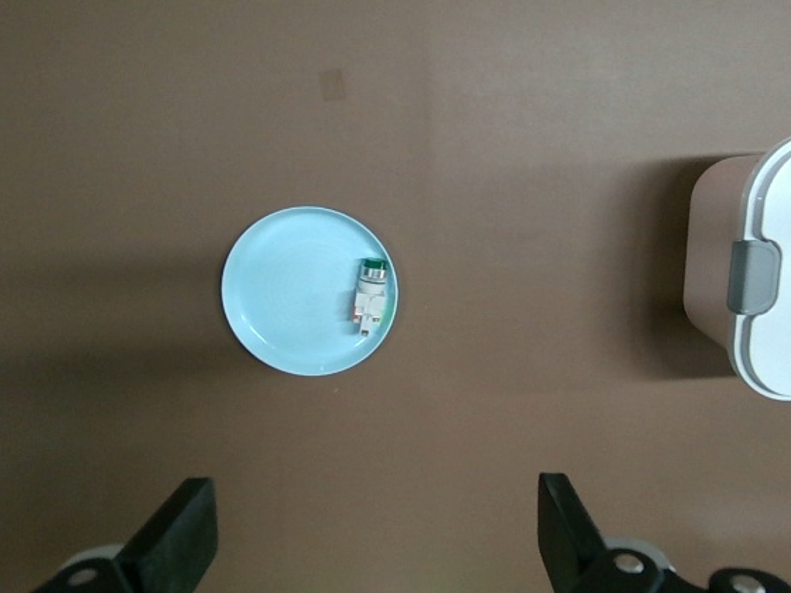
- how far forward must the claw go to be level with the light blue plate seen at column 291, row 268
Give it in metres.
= 0.428
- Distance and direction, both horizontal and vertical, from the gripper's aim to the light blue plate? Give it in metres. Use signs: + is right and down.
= [-0.122, -0.038]
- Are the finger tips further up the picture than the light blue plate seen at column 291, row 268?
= no
